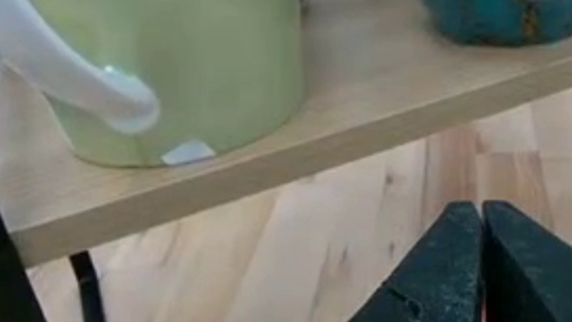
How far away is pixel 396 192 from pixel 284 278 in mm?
103

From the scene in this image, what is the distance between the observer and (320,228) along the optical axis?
0.432 m

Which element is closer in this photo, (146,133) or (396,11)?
(146,133)

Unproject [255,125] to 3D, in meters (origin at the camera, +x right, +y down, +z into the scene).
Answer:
(-0.008, -0.011, 0.209)

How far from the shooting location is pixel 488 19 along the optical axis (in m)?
0.232

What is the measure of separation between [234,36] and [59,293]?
0.919 ft

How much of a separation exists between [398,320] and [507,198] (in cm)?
37.6

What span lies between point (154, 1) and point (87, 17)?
1.7 cm

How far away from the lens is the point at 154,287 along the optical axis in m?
0.412

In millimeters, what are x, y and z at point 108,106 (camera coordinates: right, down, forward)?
(-44, -14, 185)

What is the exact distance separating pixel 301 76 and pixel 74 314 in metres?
0.240

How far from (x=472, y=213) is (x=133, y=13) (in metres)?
0.113

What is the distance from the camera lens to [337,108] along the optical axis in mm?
222

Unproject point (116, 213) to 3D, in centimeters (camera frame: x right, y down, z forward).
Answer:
(-4.5, 1.4, 19.8)

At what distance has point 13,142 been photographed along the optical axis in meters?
0.244

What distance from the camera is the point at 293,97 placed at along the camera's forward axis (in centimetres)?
22.0

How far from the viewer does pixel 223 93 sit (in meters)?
0.200

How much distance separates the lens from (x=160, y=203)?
0.202 m

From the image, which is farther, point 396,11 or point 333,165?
point 396,11

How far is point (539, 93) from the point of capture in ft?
0.732
